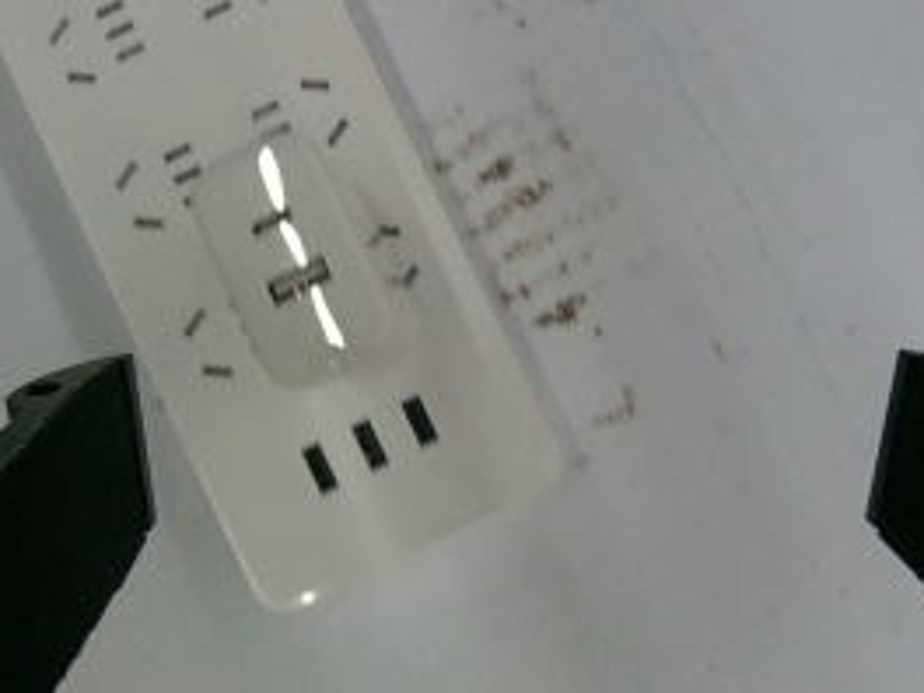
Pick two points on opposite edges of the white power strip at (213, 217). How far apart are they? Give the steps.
True size ≈ 8.4 cm
Endpoints: (106, 269), (403, 126)
Apparent size = √((403 - 106)² + (269 - 126)²) = 330 px
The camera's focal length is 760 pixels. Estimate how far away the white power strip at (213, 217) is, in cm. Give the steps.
Distance = focal length · true size / apparent size = 760 · 8.4 / 330 = 19.3 cm
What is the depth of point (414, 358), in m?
0.193
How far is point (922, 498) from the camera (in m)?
0.089
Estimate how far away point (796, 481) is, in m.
0.220
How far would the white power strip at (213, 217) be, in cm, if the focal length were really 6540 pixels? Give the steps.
Distance = focal length · true size / apparent size = 6540 · 8.4 / 330 = 166.5 cm
